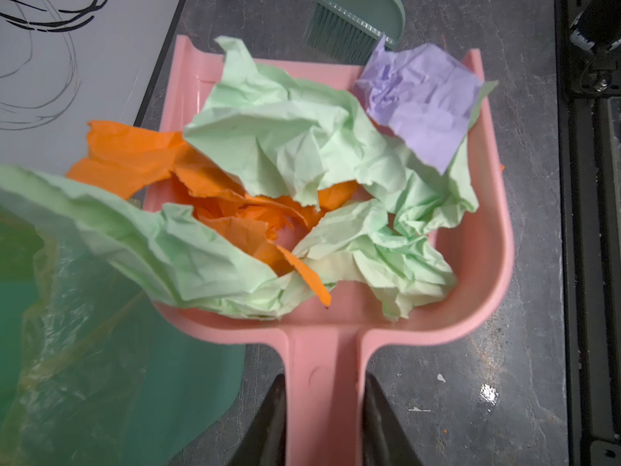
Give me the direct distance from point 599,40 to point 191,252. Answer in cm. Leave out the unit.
59.2

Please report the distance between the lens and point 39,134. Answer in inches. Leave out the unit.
16.7

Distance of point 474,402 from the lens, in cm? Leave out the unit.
29.7

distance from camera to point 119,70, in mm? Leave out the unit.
519

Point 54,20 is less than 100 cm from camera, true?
Yes

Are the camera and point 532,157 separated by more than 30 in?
No

